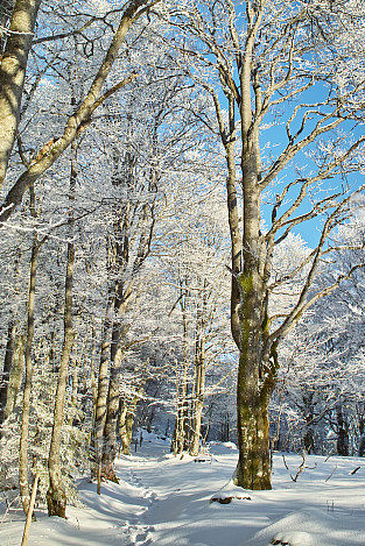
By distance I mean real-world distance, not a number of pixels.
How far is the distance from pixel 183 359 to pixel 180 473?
204 inches

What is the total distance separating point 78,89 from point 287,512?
737 cm

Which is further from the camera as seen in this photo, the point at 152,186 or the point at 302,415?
the point at 302,415

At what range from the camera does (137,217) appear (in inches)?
468

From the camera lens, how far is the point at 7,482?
12910mm

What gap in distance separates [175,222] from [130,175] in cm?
193

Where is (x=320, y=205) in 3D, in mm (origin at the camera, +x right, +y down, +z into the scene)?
(2058, -1016, 6979)

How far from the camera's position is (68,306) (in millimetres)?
8313

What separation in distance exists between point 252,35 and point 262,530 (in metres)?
6.39

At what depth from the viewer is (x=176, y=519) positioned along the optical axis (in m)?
6.48

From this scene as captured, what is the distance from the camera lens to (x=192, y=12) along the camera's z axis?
693 centimetres

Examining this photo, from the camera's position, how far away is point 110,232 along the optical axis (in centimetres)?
1160

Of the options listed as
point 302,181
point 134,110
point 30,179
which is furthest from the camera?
point 134,110

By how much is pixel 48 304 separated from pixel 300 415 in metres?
16.7

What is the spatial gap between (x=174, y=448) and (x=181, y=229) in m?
15.9

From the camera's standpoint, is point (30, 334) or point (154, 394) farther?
point (154, 394)

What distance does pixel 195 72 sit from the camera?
7634mm

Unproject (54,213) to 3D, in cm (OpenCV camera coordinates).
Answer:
(-238, -115, 915)

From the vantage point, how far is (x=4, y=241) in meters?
9.69

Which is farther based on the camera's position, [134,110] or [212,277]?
[212,277]

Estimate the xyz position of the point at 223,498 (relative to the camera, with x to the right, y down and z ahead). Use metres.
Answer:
(0.49, 2.54, 5.91)

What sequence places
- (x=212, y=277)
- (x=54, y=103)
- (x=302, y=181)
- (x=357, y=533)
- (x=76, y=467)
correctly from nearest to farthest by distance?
(x=357, y=533) < (x=302, y=181) < (x=54, y=103) < (x=76, y=467) < (x=212, y=277)

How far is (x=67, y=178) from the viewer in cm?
1000
